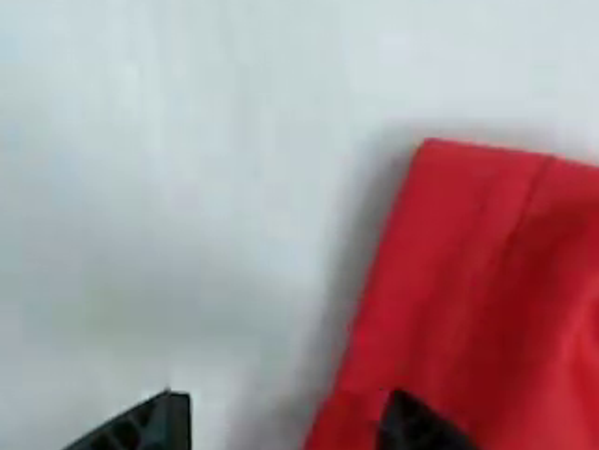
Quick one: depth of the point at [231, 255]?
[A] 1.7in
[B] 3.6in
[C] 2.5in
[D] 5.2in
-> D
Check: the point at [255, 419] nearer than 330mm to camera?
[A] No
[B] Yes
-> B
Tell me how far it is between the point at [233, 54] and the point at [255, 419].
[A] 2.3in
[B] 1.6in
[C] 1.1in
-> A
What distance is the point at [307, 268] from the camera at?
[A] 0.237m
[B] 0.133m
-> B
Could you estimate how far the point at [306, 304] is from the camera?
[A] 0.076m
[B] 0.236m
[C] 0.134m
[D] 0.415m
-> C
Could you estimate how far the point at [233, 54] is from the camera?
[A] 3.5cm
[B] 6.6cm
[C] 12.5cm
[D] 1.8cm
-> C
